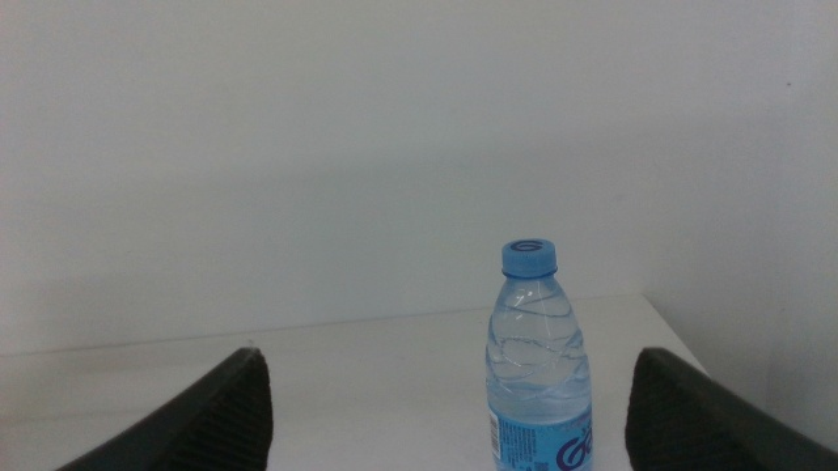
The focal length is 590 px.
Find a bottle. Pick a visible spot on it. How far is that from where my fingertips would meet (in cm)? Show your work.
Where the fingertips would meet: pixel (446, 397), depth ≈ 11.9 cm
Bottle: pixel (537, 359), depth ≈ 35.0 cm
Ahead = object depth - fingertip depth = 35.0 - 11.9 = 23.1 cm
Right of the fingertips ≈ 6.8 cm
Down from the fingertips ≈ 3.9 cm
Distance = √(ahead² + right² + down²) = √(23.1² + 6.8² + 3.9²) = 24.4 cm
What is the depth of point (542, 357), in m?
0.350
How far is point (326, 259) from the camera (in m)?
0.652
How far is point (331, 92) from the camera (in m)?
0.591
